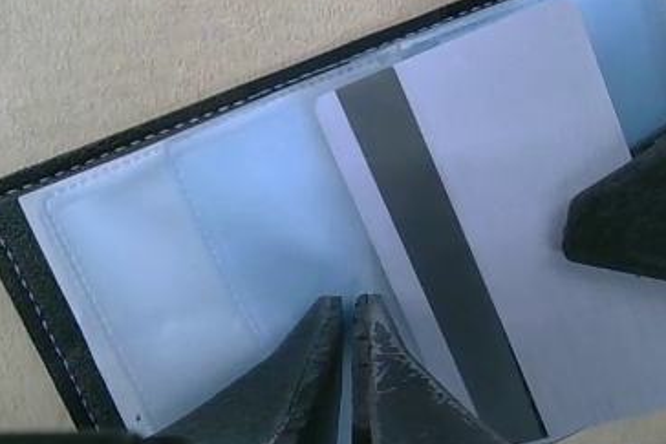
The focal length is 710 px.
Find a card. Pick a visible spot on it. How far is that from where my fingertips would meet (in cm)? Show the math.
Where the fingertips would meet: pixel (346, 312), depth ≈ 14.8 cm
Card: pixel (463, 145), depth ≈ 14.7 cm
Forward = object depth - fingertip depth = 14.7 - 14.8 = -0.1 cm
Right of the fingertips ≈ 2.4 cm
Down from the fingertips ≈ -3.5 cm
Straight-line distance = sqrt(forward^2 + right^2 + down^2) = sqrt((-0.1)^2 + 2.4^2 + (-3.5)^2) = 4.2 cm
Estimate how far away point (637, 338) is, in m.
0.16
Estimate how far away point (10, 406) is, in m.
0.14
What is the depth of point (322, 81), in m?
0.14
